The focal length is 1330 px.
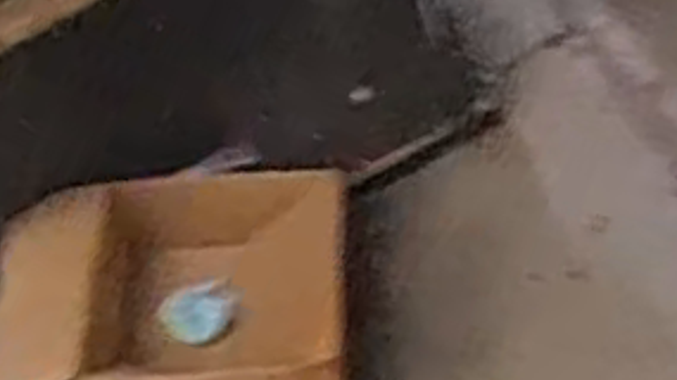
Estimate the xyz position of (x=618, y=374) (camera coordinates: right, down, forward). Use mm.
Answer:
(362, 239, 1707)

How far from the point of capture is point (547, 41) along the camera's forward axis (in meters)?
1.987

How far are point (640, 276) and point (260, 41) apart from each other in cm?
62.1

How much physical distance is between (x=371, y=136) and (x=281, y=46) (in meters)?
0.228

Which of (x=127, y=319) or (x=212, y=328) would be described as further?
(x=212, y=328)

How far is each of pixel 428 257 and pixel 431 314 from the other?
0.102 metres

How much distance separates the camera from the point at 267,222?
1.896 m

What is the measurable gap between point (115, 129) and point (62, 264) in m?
0.221

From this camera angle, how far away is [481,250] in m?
1.880

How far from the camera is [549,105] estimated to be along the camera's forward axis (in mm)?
1938

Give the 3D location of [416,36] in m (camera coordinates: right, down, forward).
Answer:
(0.113, -0.221, 1.910)

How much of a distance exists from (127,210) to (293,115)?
0.289m

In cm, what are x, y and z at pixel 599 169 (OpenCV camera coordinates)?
(36.8, -2.8, 185.5)

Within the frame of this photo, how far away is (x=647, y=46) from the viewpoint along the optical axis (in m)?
2.008

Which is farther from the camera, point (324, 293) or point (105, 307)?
point (324, 293)

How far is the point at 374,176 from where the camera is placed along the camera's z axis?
78.76 inches

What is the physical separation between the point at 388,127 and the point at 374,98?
63mm

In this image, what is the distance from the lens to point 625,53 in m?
2.021

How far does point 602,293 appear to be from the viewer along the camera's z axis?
5.788 feet

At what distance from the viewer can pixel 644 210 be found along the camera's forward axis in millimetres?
1805
